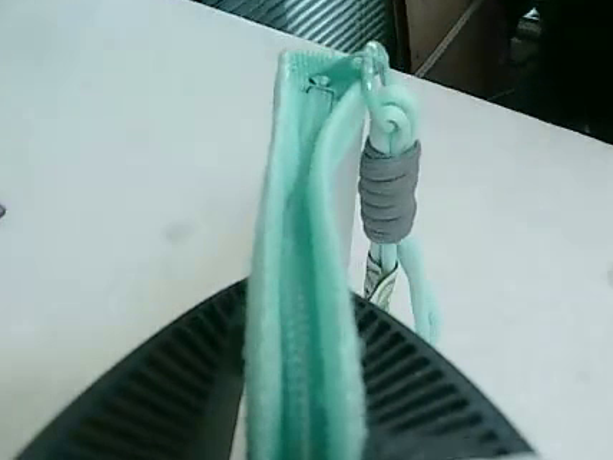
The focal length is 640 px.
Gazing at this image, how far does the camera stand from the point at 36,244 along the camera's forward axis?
425 mm

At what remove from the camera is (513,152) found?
0.44 m

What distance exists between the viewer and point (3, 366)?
1.199ft

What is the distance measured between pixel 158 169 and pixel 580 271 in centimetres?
28.9

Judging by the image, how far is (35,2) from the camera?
0.66m

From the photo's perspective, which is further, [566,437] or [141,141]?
[141,141]

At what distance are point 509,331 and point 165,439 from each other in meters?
0.29

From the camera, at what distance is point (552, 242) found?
386mm

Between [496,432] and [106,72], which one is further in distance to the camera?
[106,72]

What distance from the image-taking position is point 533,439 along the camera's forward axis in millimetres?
309

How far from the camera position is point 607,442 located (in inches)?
11.97

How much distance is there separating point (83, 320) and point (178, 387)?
30.3 centimetres

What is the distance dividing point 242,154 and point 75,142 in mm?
134

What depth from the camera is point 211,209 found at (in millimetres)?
433

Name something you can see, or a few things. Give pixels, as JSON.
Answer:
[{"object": "pouch", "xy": [298, 161]}]

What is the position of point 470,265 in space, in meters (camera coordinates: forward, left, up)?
(0.381, -0.097, -0.021)

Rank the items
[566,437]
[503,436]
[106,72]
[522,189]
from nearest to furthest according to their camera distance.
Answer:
[503,436], [566,437], [522,189], [106,72]

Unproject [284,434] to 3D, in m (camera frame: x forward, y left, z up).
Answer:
(0.108, 0.004, -0.033)
